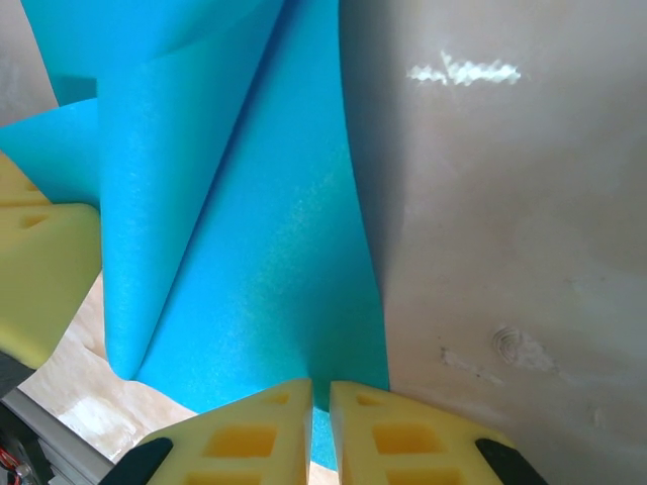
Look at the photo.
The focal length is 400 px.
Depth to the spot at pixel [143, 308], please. Its depth is about 0.104 meters.
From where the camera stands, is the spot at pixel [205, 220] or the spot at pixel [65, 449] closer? That's the spot at pixel [205, 220].
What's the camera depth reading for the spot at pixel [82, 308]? The camera is 0.154 meters from the spot at pixel [82, 308].
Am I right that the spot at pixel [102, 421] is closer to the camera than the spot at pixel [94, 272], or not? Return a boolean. false
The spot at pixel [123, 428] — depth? Its depth is about 0.180 meters.
